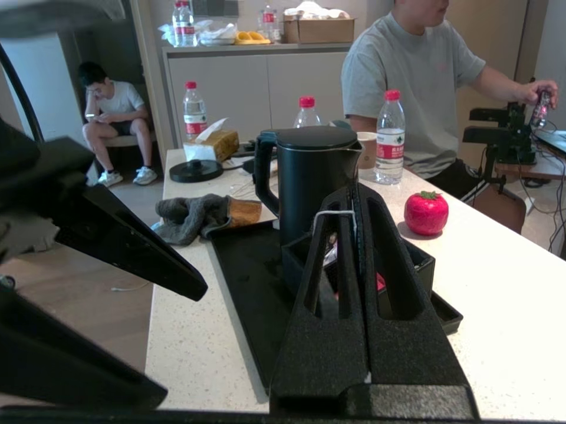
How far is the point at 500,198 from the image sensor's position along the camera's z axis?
1.32m

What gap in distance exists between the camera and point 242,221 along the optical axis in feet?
2.37

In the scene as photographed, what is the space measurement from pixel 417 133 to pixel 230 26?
4.207 feet

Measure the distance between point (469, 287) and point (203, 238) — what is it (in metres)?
0.45

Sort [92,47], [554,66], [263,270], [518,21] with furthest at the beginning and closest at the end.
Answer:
[92,47] > [554,66] > [518,21] > [263,270]

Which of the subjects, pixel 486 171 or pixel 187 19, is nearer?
pixel 486 171

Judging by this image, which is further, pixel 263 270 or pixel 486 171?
pixel 486 171

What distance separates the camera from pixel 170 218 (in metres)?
0.75

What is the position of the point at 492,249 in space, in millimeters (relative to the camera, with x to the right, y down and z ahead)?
(337, 61, 579)

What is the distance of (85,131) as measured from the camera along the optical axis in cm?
342.0

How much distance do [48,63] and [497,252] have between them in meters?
3.65

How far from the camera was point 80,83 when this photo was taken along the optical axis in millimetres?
3394

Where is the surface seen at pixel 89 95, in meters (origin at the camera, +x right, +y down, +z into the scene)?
(-1.605, -0.976, 3.370)

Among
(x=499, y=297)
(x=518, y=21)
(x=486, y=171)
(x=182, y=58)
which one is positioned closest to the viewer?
(x=499, y=297)

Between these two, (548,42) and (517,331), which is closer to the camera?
(517,331)

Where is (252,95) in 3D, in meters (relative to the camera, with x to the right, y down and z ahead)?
(-0.166, -0.659, 2.183)

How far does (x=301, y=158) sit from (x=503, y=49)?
287.9 cm

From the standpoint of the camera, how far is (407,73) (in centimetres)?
126.6

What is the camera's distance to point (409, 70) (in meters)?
1.27

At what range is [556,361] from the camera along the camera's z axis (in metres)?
0.37

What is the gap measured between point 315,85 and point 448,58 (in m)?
1.03

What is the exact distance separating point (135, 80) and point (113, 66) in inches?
8.06

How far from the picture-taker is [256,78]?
2.16 meters
